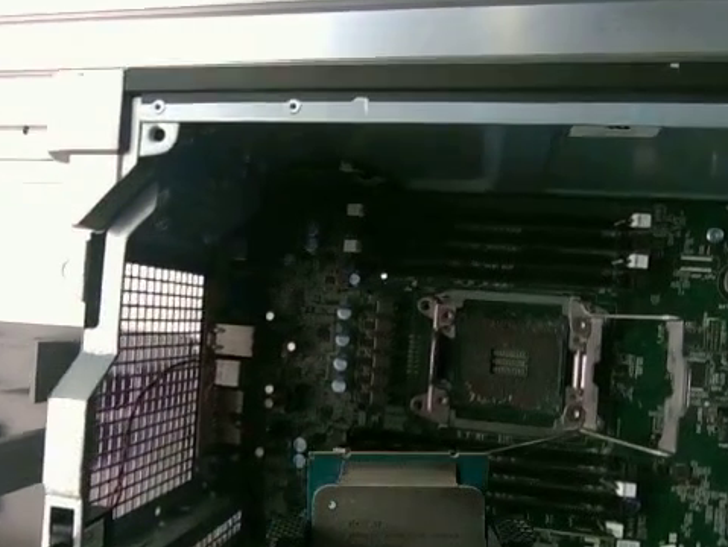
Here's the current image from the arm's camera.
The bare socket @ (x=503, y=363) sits 32.5 centimeters from the camera.
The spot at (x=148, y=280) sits 27.3 centimeters from the camera.
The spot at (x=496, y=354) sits 32.7 centimeters from the camera.
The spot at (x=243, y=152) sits 28.3 centimeters from the camera.
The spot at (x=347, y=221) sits 34.0 centimeters from the camera.
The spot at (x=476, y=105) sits 19.1 centimeters from the camera.
